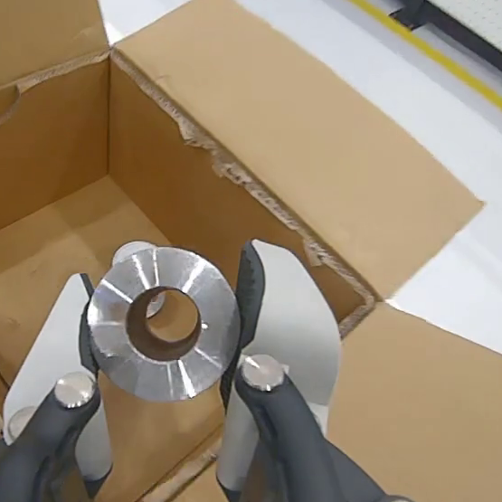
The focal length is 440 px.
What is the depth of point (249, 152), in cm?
33.5
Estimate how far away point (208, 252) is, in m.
0.427
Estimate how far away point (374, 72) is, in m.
1.832
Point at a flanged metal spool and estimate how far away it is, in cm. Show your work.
Position in the image: (147, 366)
Opposite edges: (149, 247), (179, 400)
Apparent size = sqrt((179 - 149)**2 + (400 - 247)**2) = 156 px
True size ~ 3.7 cm
Depth = focal length * true size / apparent size = 440 * 3.7 / 156 = 10.4 cm
